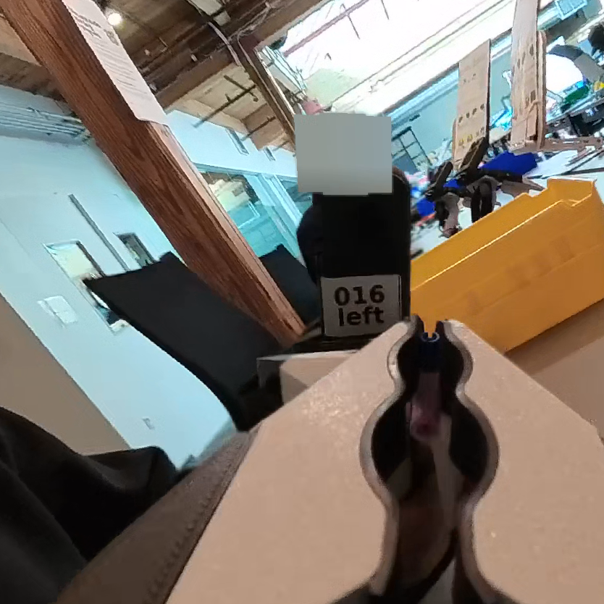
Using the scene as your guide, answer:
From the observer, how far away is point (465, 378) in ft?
0.340

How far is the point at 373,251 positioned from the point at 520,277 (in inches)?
11.18

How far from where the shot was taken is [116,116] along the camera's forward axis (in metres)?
2.057

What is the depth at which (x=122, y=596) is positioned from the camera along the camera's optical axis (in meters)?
0.072

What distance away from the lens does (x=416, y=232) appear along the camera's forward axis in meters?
2.575

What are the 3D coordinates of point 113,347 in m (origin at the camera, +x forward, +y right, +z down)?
(4.760, -1.332, 0.385)

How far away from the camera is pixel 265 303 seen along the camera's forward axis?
6.819ft

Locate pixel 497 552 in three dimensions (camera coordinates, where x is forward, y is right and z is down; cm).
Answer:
(6.7, 2.5, 3.2)

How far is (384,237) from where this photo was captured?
0.275 metres

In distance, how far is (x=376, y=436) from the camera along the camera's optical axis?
3.70 inches

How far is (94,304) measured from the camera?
4.942 m

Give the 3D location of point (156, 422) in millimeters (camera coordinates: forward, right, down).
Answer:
(4608, -1027, 930)

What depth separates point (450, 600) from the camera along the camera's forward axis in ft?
0.879
